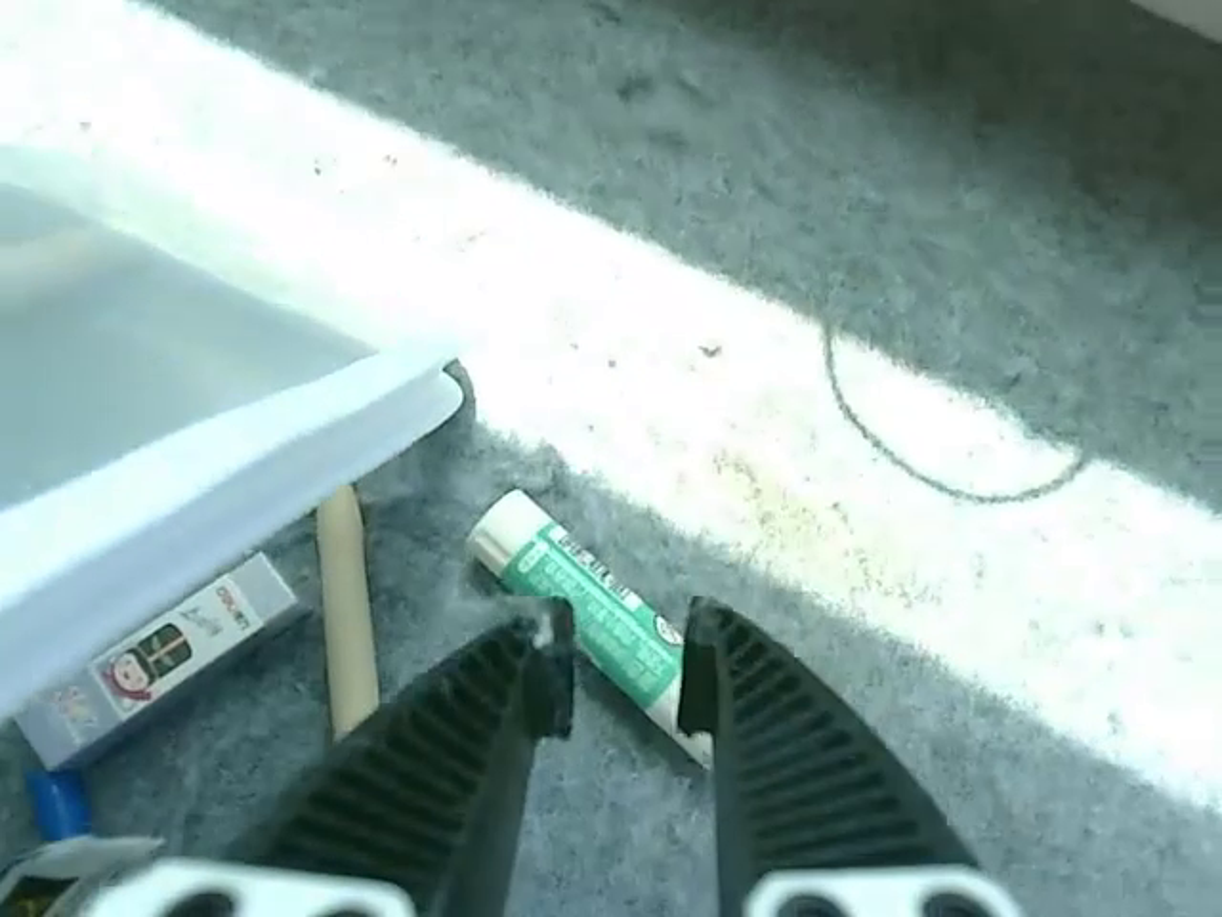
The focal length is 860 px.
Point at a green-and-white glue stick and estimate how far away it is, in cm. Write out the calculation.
Position in the image: (520, 543)
Edges: (585, 652), (636, 597)
Apparent size = sqrt((636 - 585)^2 + (652 - 597)^2) = 75 px
Physical size ≈ 1.7 cm
Depth = focal length * physical size / apparent size = 860 * 1.7 / 75 = 19.5 cm
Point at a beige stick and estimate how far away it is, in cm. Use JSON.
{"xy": [340, 533], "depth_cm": 21.0}
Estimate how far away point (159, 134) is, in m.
0.247
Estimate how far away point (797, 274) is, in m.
0.261
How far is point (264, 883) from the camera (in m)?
0.071
